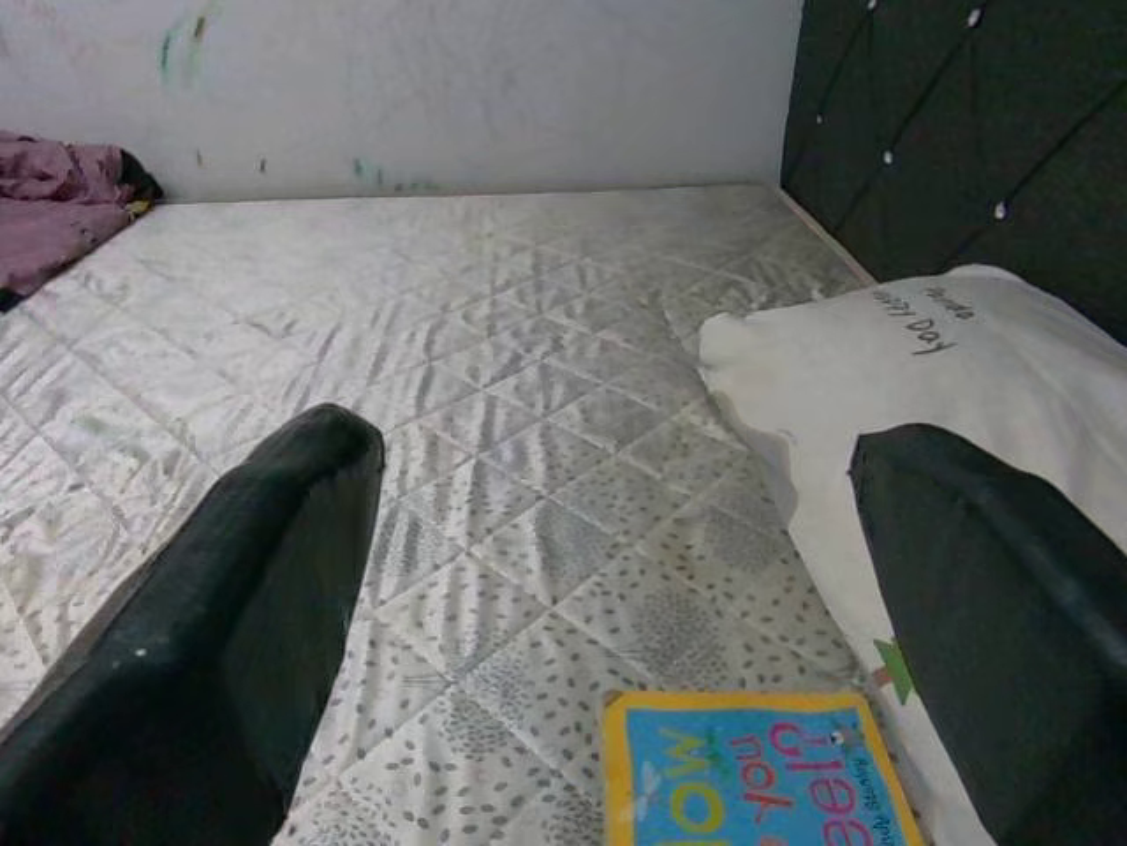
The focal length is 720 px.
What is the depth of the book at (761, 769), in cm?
46.8
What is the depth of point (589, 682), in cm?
52.1
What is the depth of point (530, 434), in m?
0.769
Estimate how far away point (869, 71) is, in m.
1.044
